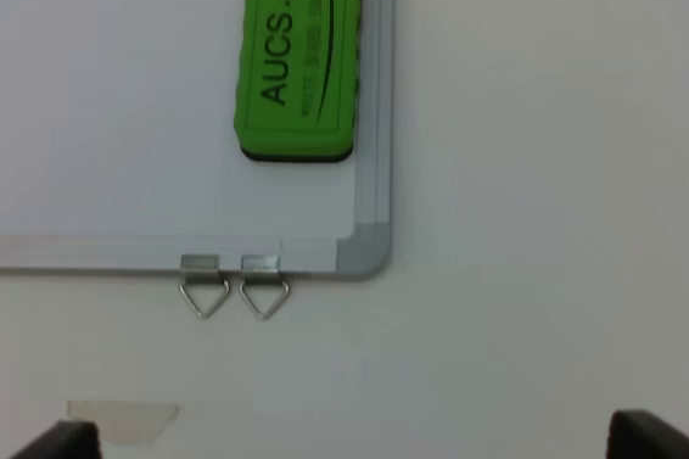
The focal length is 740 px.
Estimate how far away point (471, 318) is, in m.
0.357
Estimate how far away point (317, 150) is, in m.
0.364
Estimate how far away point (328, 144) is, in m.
0.361
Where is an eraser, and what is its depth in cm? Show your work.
Location: (297, 63)
Opposite edges: (240, 62), (358, 69)
Size in pixels = sqrt((358 - 240)**2 + (69 - 62)**2) = 118 px
Physical size ~ 5.9 cm
Depth = focal length * physical size / size in pixels = 740 * 5.9 / 118 = 37.0 cm
